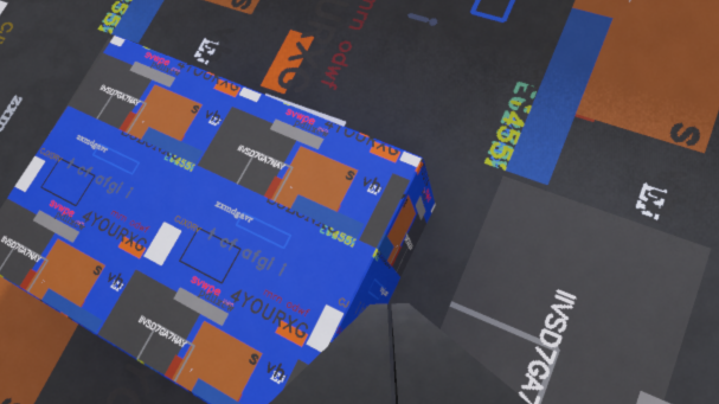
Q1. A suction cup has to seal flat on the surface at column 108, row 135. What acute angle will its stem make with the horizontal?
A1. 90°

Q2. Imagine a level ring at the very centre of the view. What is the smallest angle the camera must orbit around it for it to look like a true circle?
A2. 21°

